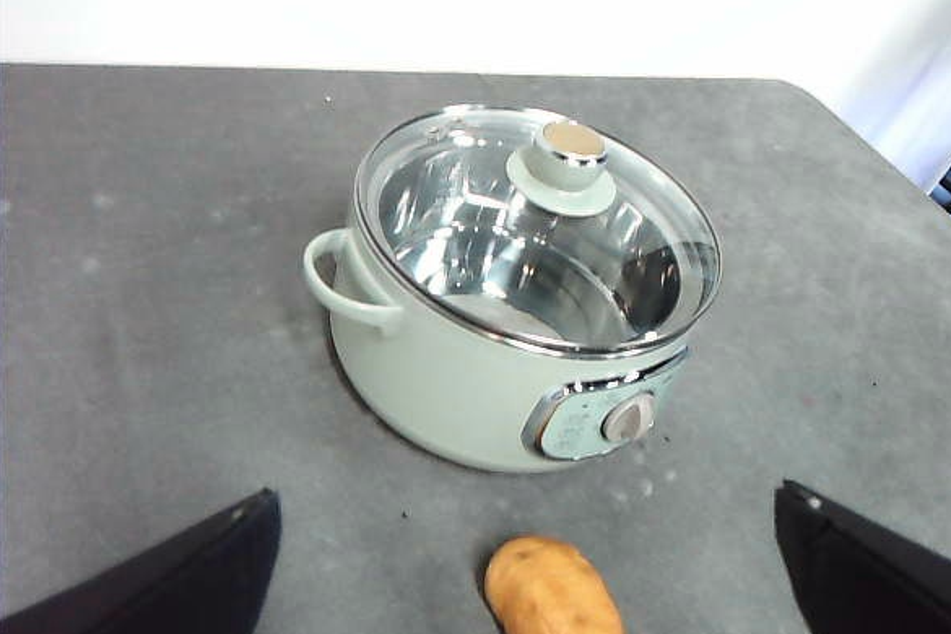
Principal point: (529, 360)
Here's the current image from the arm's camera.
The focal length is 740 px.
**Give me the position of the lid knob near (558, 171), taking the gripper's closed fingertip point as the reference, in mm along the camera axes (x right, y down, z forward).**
(17, -138, 300)

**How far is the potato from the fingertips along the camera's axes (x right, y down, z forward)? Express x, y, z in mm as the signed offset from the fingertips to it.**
(14, 106, 260)

